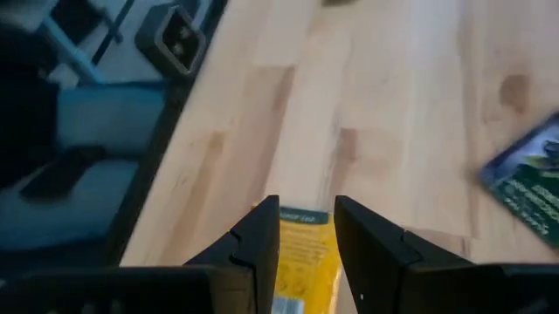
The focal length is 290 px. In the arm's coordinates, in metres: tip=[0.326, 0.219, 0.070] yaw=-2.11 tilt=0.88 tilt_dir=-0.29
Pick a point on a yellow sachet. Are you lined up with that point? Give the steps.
Yellow sachet: at (300, 253)
Spot straight below the gripper: (339, 243)
Offset right in the picture ≈ -0.022 m
Offset up in the picture ≈ -0.006 m
Picture right, in the arm's axes = (cos(yaw), sin(yaw)) = (cos(-2.11), sin(-2.11)) = (-0.513, -0.858)
Picture up, in the arm's axes = (-sin(yaw), cos(yaw)) = (0.858, -0.513)
Move = offset right × picture right + offset up × picture up = -0.022 × (-0.513, -0.858) + (-0.006) × (0.858, -0.513) = (0.006, 0.022) m
Target = tip + move = (0.326, 0.219) + (0.006, 0.022) = (0.332, 0.241) m
Distance to move = √(0.006² + 0.022²) = 0.023 m
Lined up (within 0.02 m)? 0.023 ≥ 0.02, so no
